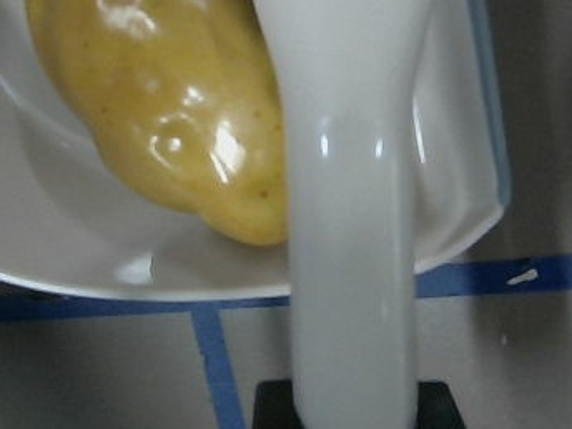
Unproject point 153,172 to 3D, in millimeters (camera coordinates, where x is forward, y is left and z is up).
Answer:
(176, 30, 10)

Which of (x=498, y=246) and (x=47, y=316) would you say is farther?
(x=47, y=316)

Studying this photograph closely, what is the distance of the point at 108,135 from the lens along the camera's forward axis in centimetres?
17.8

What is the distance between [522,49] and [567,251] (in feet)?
0.181

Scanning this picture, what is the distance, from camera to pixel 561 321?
21.1 centimetres

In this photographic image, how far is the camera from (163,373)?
25.9cm

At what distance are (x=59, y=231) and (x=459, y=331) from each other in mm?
116

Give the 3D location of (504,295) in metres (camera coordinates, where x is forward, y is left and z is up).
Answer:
(0.213, -0.060, -0.022)

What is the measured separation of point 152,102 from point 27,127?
7.8cm

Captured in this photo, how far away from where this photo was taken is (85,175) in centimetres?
22.8

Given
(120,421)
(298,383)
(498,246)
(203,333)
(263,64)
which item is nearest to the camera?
(298,383)

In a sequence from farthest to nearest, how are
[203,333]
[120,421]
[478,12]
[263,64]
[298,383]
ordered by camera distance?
[120,421] > [203,333] > [478,12] > [263,64] > [298,383]

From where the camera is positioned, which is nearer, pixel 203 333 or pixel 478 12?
pixel 478 12

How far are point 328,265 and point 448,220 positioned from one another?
0.081 metres

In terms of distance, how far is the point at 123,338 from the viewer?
0.851 feet

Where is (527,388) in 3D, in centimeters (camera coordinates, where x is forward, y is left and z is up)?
(22.1, -6.8, -4.9)

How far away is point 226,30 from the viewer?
16.0 cm

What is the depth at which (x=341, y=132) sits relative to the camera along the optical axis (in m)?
0.128

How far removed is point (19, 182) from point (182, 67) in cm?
8.1

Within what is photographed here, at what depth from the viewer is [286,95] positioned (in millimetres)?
132

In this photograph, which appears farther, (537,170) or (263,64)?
(537,170)

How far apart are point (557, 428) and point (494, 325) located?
0.035 meters

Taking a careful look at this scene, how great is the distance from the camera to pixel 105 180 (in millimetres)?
227
